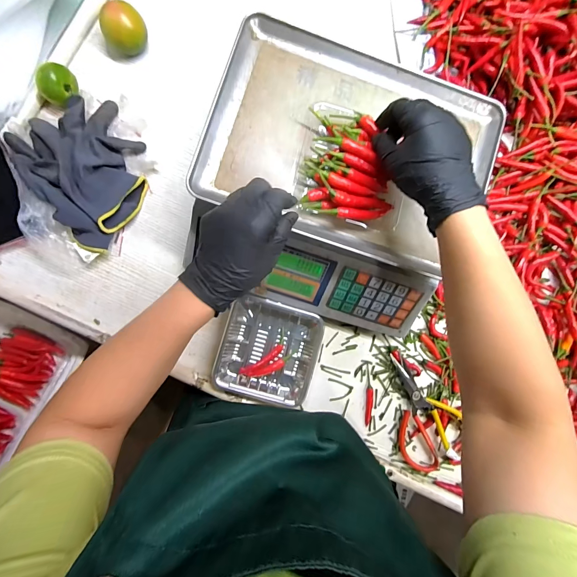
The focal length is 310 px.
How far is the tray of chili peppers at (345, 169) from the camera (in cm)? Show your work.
Edges: (345, 108), (345, 220)
True size ≈ 12.8 cm
Size in the image = 220 - 108 = 112 px
Depth = focal length * true size / size in the image = 310 * 12.8 / 112 = 35.4 cm
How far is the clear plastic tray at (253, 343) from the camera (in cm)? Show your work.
Edges: (283, 305), (253, 400)
True size ≈ 14.4 cm
Size in the image = sqrt((283 - 253)^2 + (400 - 305)^2) = 100 px
Depth = focal length * true size / size in the image = 310 * 14.4 / 100 = 44.6 cm
